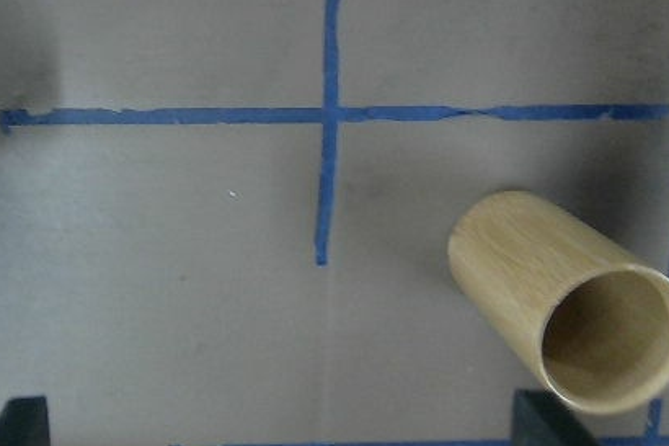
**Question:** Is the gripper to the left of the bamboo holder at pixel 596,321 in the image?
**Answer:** Yep

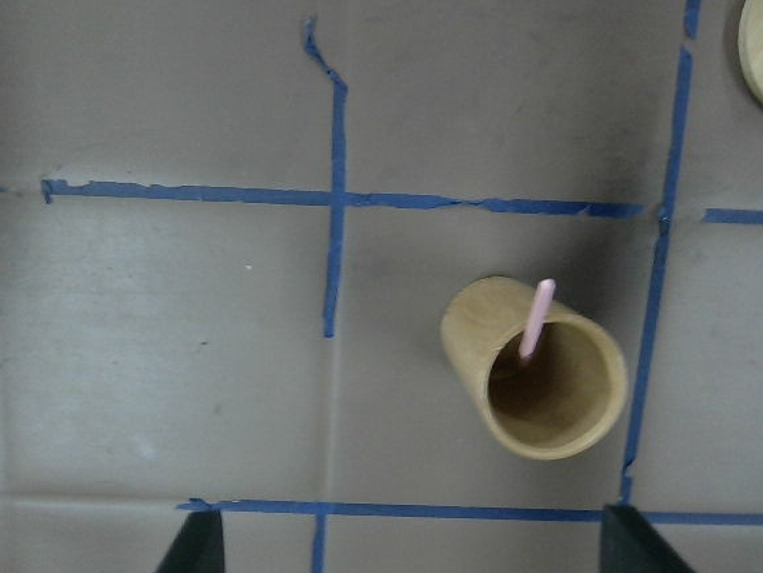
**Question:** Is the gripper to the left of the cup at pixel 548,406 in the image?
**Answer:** Yep

